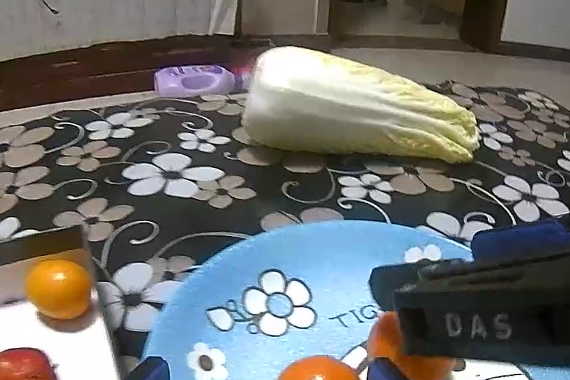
proximity winner the blue flowered plate at x=228, y=299 vs the napa cabbage at x=358, y=108: The blue flowered plate.
estimated width of the napa cabbage at x=358, y=108: 76 mm.
